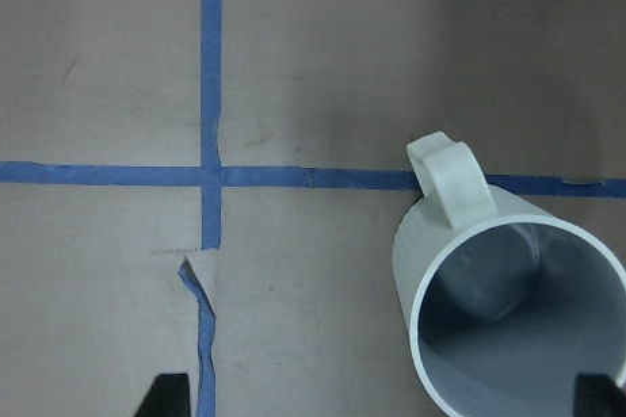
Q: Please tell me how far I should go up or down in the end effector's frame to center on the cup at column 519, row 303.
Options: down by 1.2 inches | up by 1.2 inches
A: down by 1.2 inches
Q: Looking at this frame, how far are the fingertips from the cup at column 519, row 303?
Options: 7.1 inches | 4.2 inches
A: 7.1 inches
